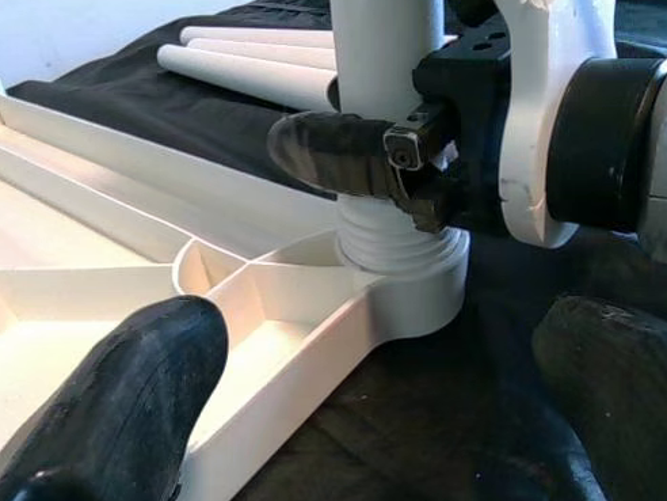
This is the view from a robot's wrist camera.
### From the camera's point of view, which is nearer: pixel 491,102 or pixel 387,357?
Pixel 491,102.

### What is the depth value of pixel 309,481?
Around 16.6 cm.

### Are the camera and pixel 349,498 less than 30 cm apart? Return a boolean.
True

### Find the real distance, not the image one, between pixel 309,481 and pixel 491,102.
Around 12.2 cm.

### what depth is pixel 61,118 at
Around 40.9 cm.

